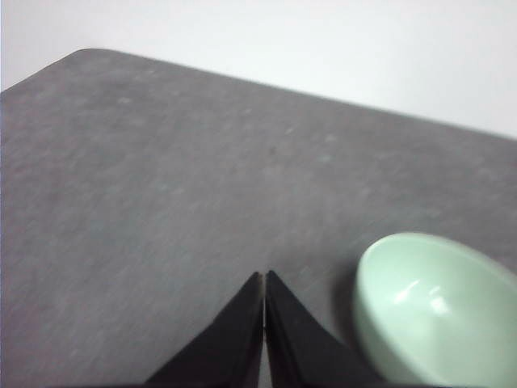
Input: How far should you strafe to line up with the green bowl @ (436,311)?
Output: 13.7 centimeters to the right
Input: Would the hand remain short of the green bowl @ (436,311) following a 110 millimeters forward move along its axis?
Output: yes
